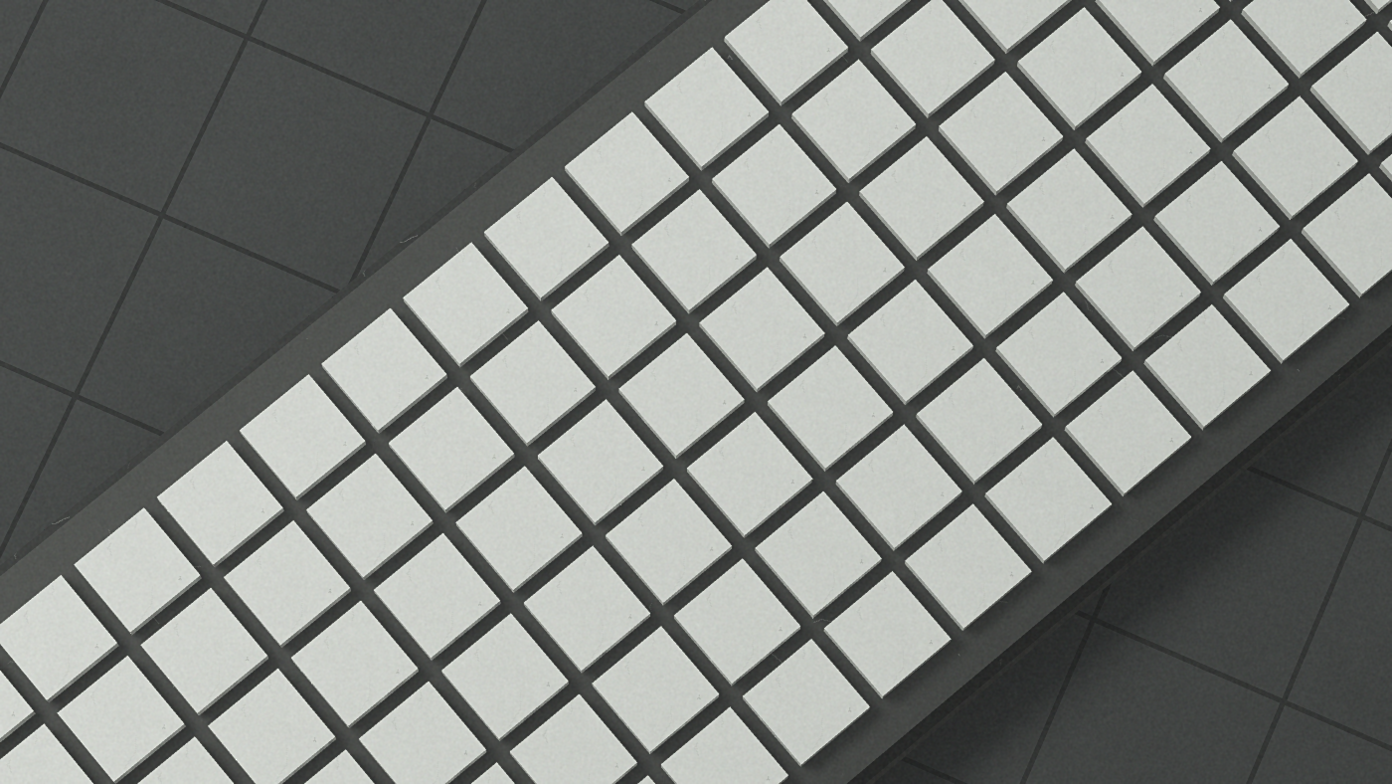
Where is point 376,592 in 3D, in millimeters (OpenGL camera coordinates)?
(-57, -36, -920)

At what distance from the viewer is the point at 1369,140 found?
93.9 cm

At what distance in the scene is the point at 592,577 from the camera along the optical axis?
0.921m

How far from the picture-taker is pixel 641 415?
92.7 cm

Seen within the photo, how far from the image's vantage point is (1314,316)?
3.057 feet

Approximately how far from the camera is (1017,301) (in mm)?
932

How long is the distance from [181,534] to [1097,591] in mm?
165

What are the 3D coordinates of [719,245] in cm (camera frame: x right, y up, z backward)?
(0.4, 2.7, -93.4)

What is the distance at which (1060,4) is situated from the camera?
944mm

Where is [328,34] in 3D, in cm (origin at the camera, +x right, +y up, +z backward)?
(-6.8, 6.7, -96.0)

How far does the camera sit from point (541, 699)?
91.6 cm

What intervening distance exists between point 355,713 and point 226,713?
0.023 meters

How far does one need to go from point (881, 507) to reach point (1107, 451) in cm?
4.2

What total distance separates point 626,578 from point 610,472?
0.019 meters

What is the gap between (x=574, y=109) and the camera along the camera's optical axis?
94.3 cm

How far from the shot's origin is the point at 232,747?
2.999 feet

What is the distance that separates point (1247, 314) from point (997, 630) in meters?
0.073

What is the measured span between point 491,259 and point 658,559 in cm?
6.4
